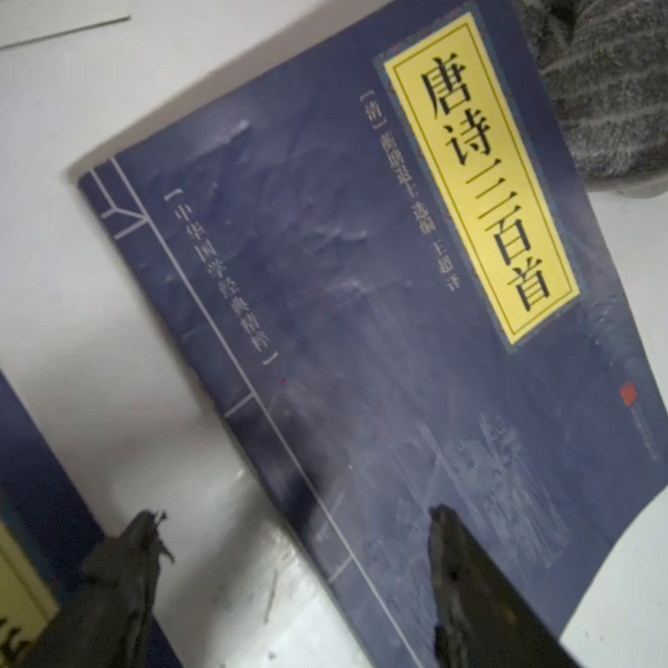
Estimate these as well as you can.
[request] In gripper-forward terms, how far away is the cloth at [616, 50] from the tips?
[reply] Roughly 4.6 inches ahead of the tips.
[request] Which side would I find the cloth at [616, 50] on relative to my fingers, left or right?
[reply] Should be right.
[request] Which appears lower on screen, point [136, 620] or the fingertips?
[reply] In the photo, point [136, 620] appears lower than the fingertips.
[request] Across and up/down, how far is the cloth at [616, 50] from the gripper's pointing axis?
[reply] The gripper should go 4.8 inches right and 3.4 inches up.
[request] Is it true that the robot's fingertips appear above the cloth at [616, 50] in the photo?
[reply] No.
